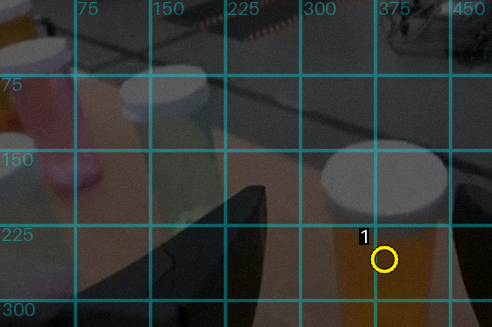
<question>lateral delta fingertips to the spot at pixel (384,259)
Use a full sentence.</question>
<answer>The left-right offset of the spot at pixel (384,259) with respect to the end effector is 4mm to the right.</answer>
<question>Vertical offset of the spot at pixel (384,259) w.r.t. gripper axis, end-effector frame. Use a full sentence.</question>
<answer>In the eye-in-hand camera, the up/down gap between the gripper's aim and the spot at pixel (384,259) is 9mm down.</answer>
